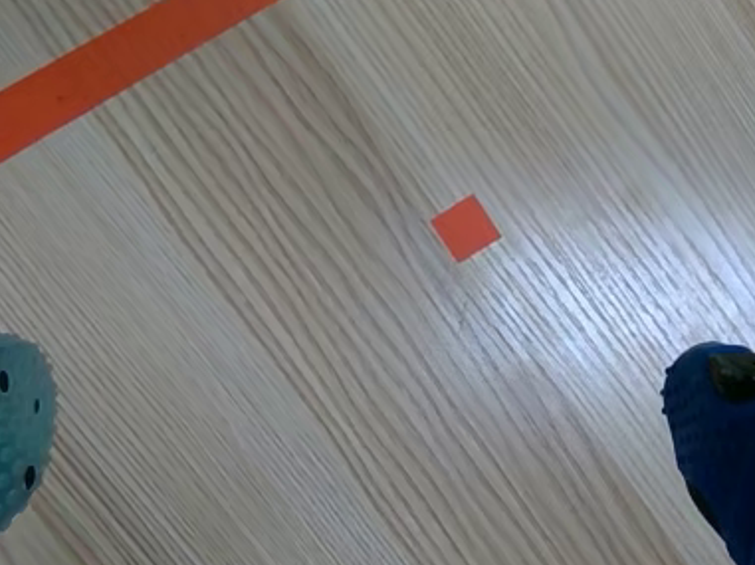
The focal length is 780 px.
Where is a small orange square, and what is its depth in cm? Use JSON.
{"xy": [466, 228], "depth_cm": 29.1}
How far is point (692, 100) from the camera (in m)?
0.317
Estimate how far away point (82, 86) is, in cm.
26.4
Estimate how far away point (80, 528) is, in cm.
25.3
